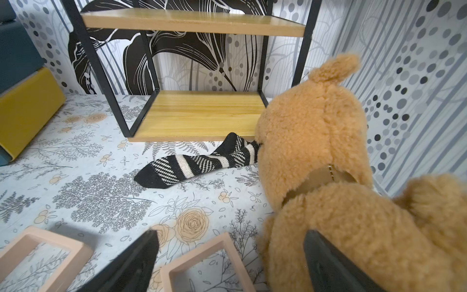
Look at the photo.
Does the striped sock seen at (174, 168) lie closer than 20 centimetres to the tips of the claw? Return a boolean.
true
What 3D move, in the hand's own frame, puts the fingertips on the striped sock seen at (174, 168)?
left: 7.9 centimetres; down: 3.8 centimetres; forward: 12.3 centimetres
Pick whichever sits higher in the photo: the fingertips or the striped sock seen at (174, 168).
the striped sock seen at (174, 168)
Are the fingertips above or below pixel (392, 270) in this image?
above
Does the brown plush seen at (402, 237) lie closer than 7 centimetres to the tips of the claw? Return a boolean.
false
